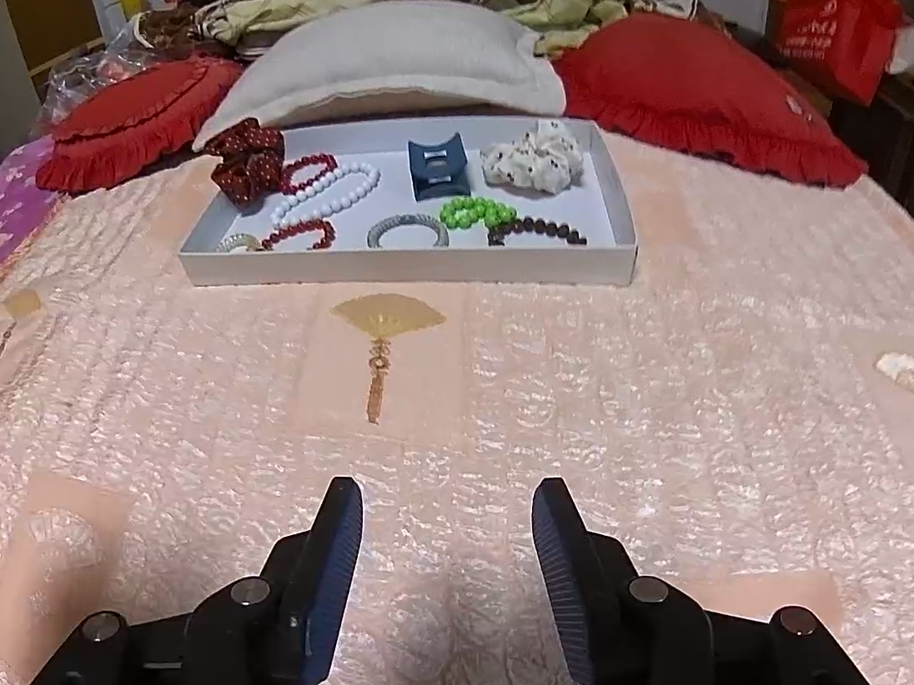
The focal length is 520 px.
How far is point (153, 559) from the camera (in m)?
0.23
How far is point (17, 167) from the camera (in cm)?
65.5
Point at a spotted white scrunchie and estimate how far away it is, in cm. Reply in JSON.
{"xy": [539, 161], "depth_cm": 39.1}
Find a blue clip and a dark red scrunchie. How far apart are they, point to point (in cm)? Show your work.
Blue clip: at (439, 169), depth: about 40.3 cm
Dark red scrunchie: at (247, 159), depth: about 43.2 cm
Difference in the image plane: about 18.2 cm
Depth difference = 43.2 - 40.3 = 2.9 cm
Straight-line distance = sqrt(difference in the image plane^2 + depth difference^2) = sqrt(18.2^2 + 2.9^2) = 18.4 cm
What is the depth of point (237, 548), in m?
0.23
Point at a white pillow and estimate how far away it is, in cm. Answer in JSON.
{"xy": [384, 59], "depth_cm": 48.2}
